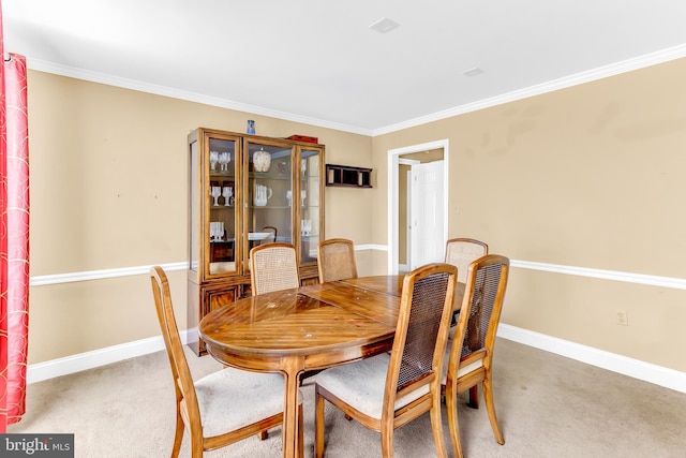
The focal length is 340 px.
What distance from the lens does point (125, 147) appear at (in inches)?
119

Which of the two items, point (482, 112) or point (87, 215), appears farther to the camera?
point (482, 112)

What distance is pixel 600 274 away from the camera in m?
2.90

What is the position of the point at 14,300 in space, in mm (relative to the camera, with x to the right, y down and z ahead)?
(-2045, 447, 2121)

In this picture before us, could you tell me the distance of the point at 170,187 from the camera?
10.7 ft

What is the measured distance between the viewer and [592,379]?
2.67 m

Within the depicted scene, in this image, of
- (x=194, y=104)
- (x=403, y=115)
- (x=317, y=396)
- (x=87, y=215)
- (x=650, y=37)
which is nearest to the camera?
(x=317, y=396)

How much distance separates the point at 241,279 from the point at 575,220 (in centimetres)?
310

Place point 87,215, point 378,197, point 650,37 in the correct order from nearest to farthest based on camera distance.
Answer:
point 650,37, point 87,215, point 378,197

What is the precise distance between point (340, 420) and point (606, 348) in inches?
92.5

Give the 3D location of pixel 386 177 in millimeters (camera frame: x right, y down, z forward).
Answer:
(610, -723, 4789)

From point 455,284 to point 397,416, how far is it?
2.10 feet

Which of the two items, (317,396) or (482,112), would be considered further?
(482,112)

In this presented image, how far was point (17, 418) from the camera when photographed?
2.12m

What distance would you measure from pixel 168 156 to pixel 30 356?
6.38 feet

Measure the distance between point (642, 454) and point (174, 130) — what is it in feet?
13.7

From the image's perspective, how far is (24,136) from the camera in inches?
85.7

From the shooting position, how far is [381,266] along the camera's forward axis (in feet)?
16.1

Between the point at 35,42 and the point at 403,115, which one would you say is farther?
the point at 403,115

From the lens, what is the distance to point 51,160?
2709 mm

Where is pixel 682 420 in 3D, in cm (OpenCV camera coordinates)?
(213, 121, 214)

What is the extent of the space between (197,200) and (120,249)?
0.79 meters

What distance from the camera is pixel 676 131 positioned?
253 cm
